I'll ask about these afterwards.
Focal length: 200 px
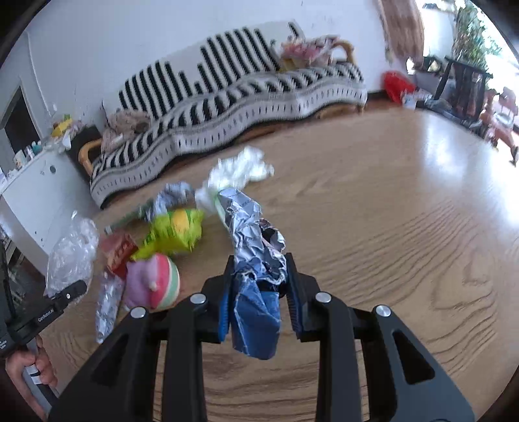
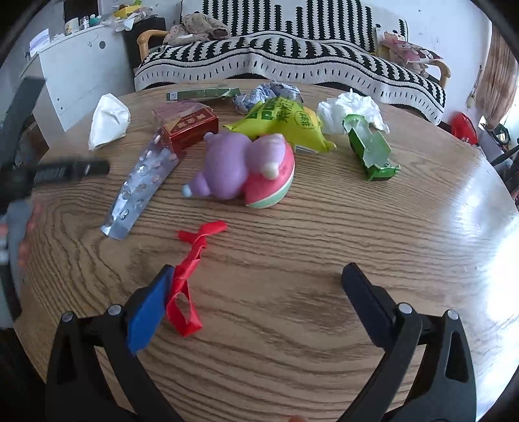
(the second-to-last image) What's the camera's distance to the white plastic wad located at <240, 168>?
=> 28 cm
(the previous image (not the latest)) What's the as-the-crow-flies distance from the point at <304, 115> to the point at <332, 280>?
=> 90 cm
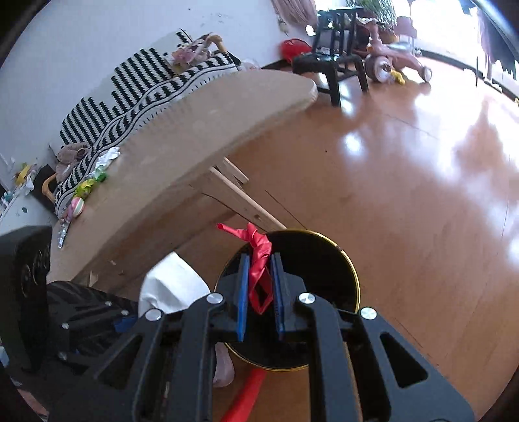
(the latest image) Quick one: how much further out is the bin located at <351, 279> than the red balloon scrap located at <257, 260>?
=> 16 cm
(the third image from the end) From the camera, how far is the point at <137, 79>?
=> 101 cm
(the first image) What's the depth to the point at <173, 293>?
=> 18 cm
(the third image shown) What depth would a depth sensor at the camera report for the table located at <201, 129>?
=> 32 cm
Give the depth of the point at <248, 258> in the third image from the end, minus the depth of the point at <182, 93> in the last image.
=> -89 cm
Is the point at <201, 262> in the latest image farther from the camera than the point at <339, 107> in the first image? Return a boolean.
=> False
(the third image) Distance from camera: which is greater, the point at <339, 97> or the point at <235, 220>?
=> The point at <339, 97>
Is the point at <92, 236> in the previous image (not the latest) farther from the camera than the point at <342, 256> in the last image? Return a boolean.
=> False
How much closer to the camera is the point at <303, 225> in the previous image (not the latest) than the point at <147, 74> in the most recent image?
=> 103 cm
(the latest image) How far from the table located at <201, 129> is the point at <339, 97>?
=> 107 cm
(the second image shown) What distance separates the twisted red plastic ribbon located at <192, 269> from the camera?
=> 10 cm
